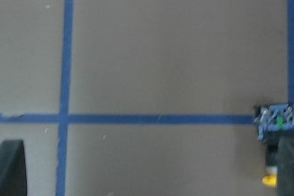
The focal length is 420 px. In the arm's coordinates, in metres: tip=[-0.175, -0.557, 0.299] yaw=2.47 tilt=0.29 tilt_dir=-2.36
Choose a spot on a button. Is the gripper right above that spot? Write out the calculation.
Button: at (273, 125)
Where the gripper would land: (130, 107)
Gap right in the image ≈ 0.144 m
Gap up in the image ≈ -0.020 m
Image right, in the arm's axes = (cos(yaw), sin(yaw)) = (cos(2.47), sin(2.47)) = (-0.783, 0.622)
Image up, in the arm's axes = (-sin(yaw), cos(yaw)) = (-0.622, -0.783)
Move = gap right × image right + gap up × image up = 0.144 × (-0.783, 0.622) + (-0.020) × (-0.622, -0.783) = (-0.100, 0.105) m
Goal = tip + move = (-0.175, -0.557) + (-0.100, 0.105) = (-0.275, -0.452) m
Distance to move = √((-0.100)² + 0.105²) = 0.145 m
Lined up (within 0.02 m)? 0.145 ≥ 0.02, so no
